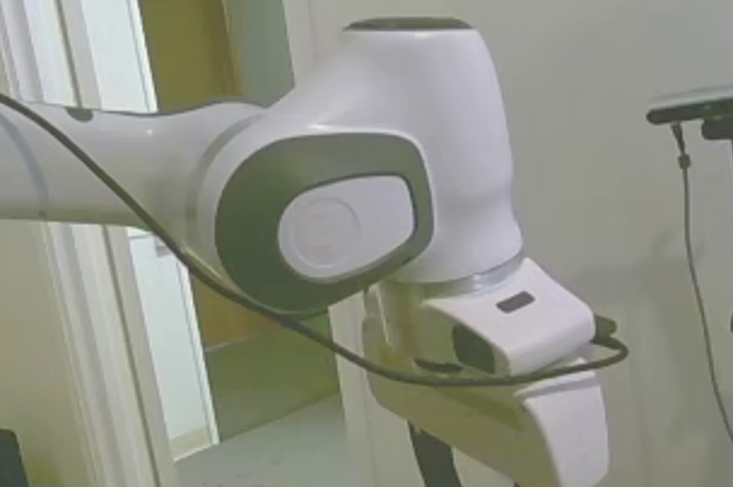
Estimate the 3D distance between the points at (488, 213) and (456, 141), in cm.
4.5
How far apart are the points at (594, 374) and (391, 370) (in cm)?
15.8
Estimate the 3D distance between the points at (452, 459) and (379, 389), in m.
0.068
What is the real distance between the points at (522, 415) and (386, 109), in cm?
17.7
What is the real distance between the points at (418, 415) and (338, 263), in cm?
18.3
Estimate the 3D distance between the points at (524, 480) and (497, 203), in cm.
16.0
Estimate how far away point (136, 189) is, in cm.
52.6
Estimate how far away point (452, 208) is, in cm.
48.7
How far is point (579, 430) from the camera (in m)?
0.500
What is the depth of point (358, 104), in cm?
45.4
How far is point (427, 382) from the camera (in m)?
0.585
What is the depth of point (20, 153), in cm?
48.3
